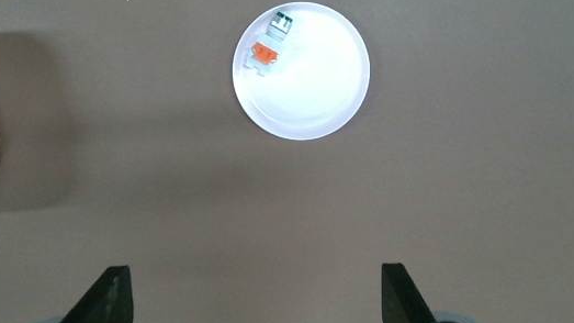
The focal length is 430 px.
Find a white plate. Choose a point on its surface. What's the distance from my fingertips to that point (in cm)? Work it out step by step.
Where the fingertips would meet: at (256, 273), depth ≈ 16.4 cm
White plate: at (315, 89), depth ≈ 58.8 cm
Forward = object depth − fingertip depth = 58.8 − 16.4 = 42.4 cm
Right of the fingertips ≈ 5.3 cm
Down from the fingertips ≈ -9.9 cm
Total distance = √(forward² + right² + down²) = √(42.4² + 5.3² + (-9.9)²) = 43.9 cm
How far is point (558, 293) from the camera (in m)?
0.62
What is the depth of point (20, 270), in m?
0.64
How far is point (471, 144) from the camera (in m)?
0.59
